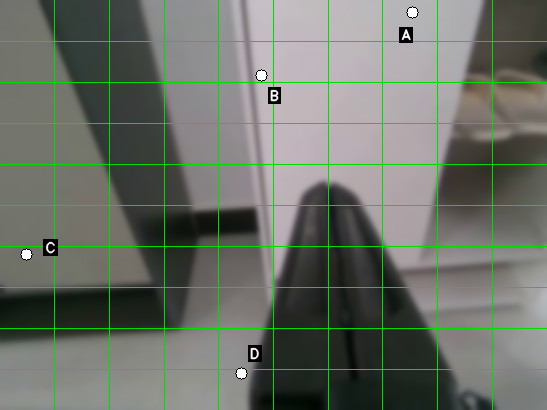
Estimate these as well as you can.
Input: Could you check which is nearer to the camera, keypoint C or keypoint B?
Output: Keypoint B
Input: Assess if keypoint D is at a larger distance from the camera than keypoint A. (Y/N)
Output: Y
